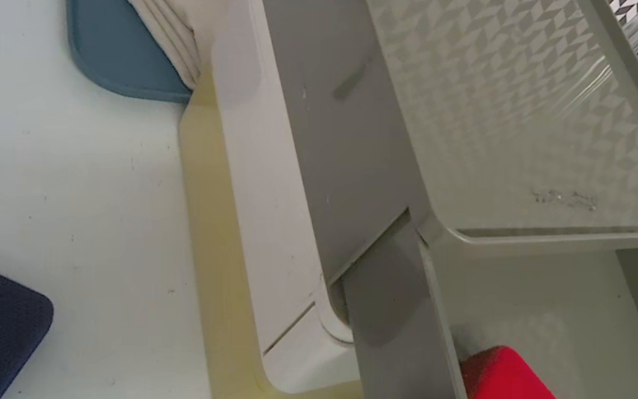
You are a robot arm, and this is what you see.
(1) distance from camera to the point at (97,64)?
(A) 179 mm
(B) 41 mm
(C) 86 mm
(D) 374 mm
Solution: D
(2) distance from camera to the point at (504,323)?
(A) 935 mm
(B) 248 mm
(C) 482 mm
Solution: B
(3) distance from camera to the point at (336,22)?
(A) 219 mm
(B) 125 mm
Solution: A
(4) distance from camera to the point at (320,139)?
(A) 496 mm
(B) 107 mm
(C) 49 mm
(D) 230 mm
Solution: D
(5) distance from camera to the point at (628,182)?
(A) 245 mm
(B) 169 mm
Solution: A
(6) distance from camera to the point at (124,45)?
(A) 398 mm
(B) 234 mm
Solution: A
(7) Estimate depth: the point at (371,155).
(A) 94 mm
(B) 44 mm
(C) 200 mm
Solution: C
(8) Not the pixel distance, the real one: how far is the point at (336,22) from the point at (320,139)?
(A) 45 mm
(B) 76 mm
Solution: A
